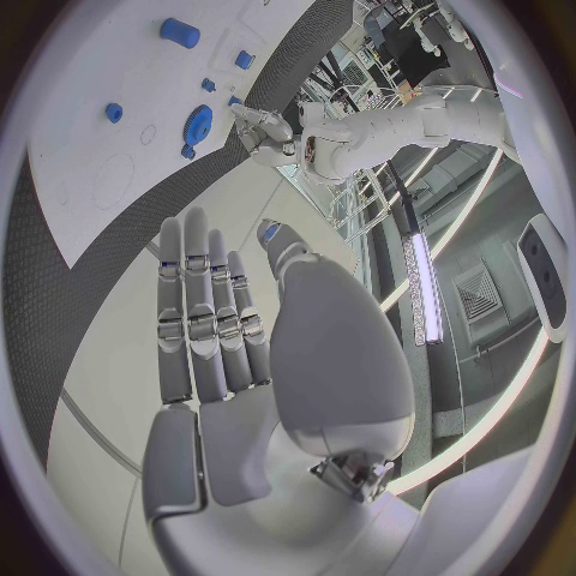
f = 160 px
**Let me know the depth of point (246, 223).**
1.30 meters or so.

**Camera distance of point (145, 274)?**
Estimated at 0.71 meters.

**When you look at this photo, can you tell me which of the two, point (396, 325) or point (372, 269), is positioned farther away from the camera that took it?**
I think point (372, 269).

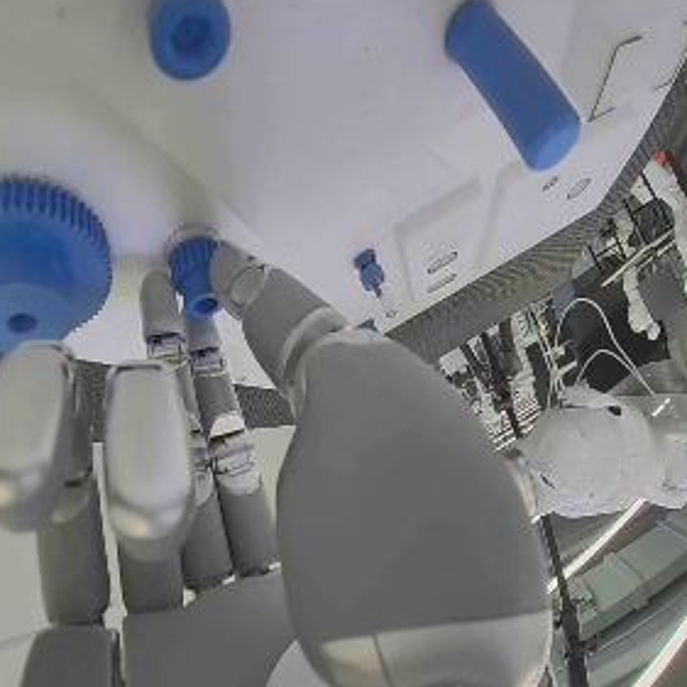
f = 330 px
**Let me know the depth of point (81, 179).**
0.07 meters or so.

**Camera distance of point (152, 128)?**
Estimated at 0.07 meters.

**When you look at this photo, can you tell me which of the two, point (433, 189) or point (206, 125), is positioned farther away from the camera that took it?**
I think point (433, 189).

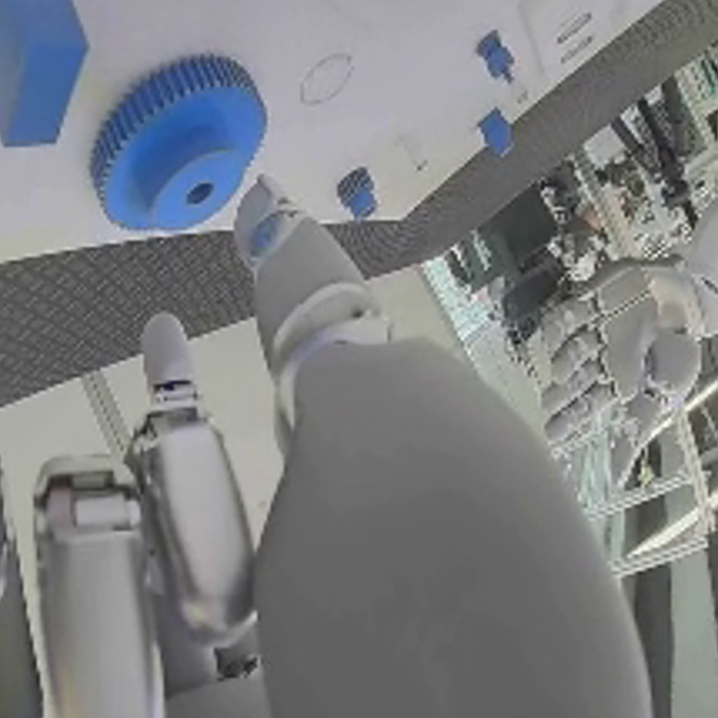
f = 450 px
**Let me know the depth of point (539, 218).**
1.92 meters or so.

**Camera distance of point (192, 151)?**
Estimated at 0.12 meters.

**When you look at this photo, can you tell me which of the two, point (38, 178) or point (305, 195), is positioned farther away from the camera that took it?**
I think point (305, 195).

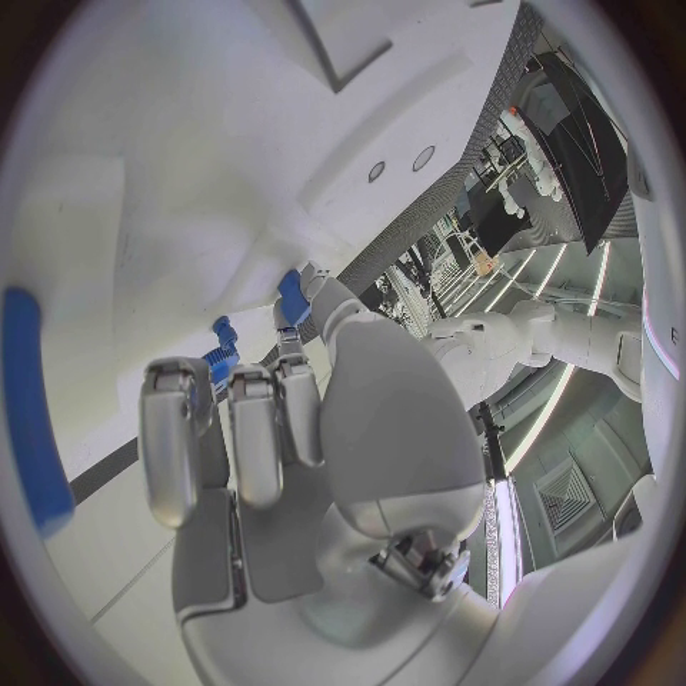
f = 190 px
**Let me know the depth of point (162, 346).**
0.09 meters or so.

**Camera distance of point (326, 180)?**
Estimated at 0.08 meters.

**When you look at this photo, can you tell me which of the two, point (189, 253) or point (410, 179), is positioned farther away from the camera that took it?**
I think point (410, 179).

